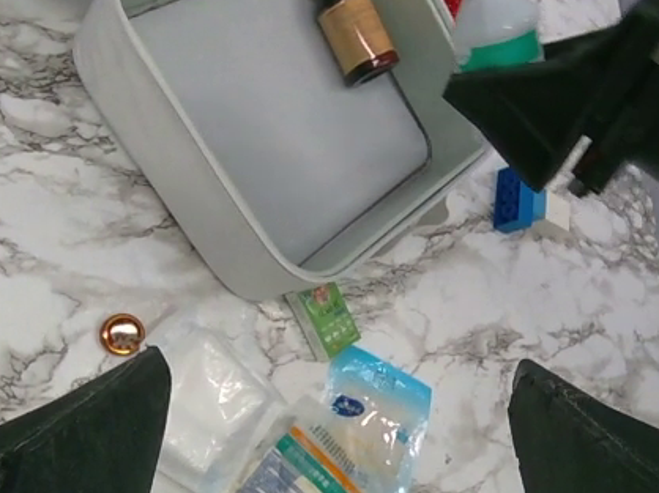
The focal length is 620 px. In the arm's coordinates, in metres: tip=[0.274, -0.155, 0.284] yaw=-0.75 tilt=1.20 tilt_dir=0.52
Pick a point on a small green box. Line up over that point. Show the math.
Small green box: pixel (325, 318)
Spot straight below the gripper: (74, 409)
Gap right in the picture ≈ 0.162 m
Gap up in the picture ≈ 0.069 m
Picture right, in the arm's axes = (cos(yaw), sin(yaw)) = (cos(-0.75), sin(-0.75)) = (0.732, -0.682)
Picture up, in the arm's axes = (-sin(yaw), cos(yaw)) = (0.682, 0.732)
Move = gap right · picture right + gap up · picture up = 0.162 · (0.732, -0.682) + 0.069 · (0.682, 0.732) = (0.166, -0.060) m
New position = tip + move = (0.274, -0.155) + (0.166, -0.060) = (0.440, -0.215) m
Length of the move = √(0.166² + (-0.060)²) = 0.177 m
Already lined up (within 0.02 m)? 0.177 ≥ 0.02, so no
